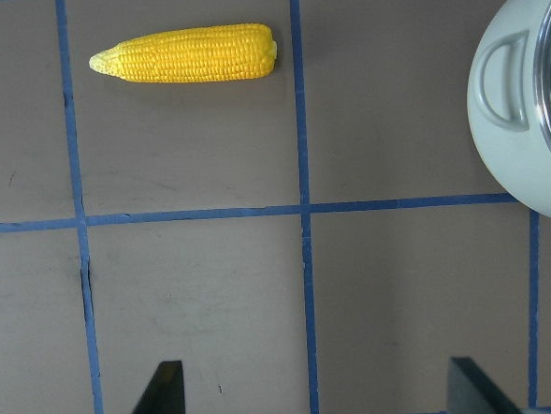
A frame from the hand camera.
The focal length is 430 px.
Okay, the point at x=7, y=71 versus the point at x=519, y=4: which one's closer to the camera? The point at x=519, y=4
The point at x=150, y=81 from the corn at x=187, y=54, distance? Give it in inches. 2.1 inches
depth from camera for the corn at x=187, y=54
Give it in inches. 16.0 inches
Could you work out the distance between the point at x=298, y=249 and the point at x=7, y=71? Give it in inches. 14.1 inches
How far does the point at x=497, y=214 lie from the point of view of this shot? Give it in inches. 17.9 inches
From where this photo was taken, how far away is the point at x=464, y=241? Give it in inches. 18.0 inches
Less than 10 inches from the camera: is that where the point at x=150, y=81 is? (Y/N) N
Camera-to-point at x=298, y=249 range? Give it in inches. 18.3 inches
